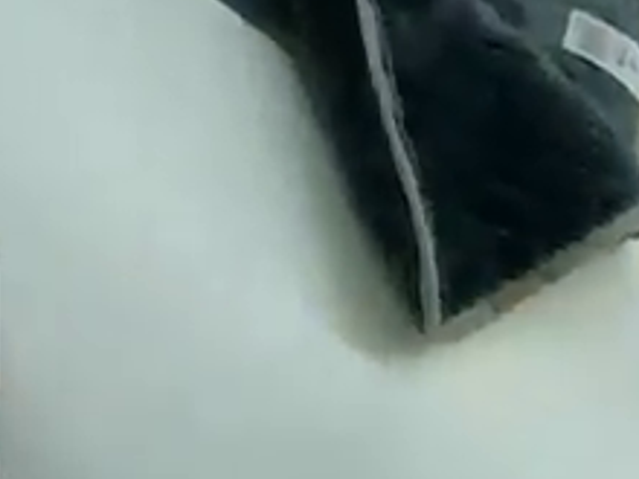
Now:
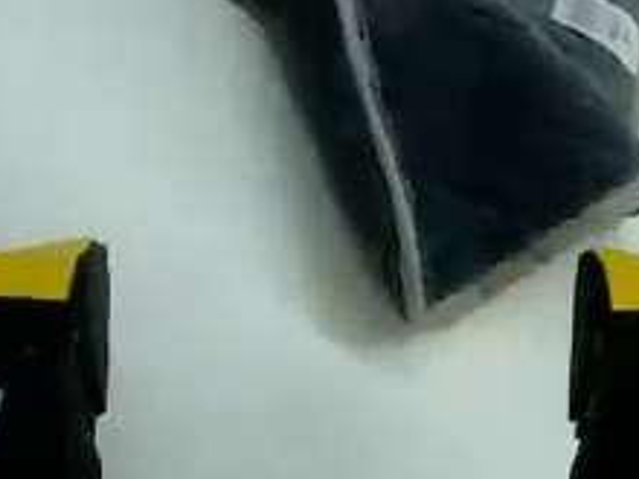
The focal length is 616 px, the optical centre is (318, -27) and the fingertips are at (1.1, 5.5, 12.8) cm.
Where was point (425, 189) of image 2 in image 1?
[445, 210]
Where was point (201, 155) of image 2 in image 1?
[229, 178]
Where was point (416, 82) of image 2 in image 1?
[436, 111]
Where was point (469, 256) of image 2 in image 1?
[486, 273]
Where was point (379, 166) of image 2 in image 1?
[401, 193]
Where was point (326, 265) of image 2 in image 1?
[351, 282]
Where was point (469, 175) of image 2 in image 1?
[484, 198]
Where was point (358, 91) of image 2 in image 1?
[383, 122]
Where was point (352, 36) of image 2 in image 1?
[377, 70]
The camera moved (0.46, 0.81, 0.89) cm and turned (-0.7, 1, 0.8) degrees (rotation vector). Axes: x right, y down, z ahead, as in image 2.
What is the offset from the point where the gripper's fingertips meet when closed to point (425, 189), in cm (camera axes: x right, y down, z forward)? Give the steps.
Same point in image 1: (445, 210)
Lens distortion: too large to triangulate
Depth by eye ≈ 17.7 cm
Right of the camera ≈ 3.3 cm
Down from the camera ≈ 6.6 cm
From the fingertips = (right, down, depth) − fingertips = (3.3, 6.6, 17.7) − (1.1, 5.5, 12.8) = (2.2, 1.1, 4.9) cm
Between the fingers? no
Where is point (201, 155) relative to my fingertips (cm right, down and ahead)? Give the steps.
Same point in image 1: (229, 178)
Lens distortion: small
Without the rotation = (229, 178) rotated by (0.7, -1, -0.8) degrees = (221, 171)
Parallax in x = 221 − 201 = 20 px
Pixels from centre = 221 − 318 = -97 px
Depth = (focal length × move right − pixels from centre × move ahead) ÷ parallax = (616 × 0.46 − (-97) × 0.89) ÷ 20 = (283.36 − (-86.33)) ÷ 20 = 369.69 ÷ 20 = 18.5 cm
Right of the camera ≈ -3.6 cm
Down from the camera ≈ 5.7 cm
From the fingertips = (right, down, depth) − fingertips = (-3.6, 5.7, 18.5) − (1.1, 5.5, 12.8) = (-4.7, 0.2, 5.7) cm
Between the fingers? no
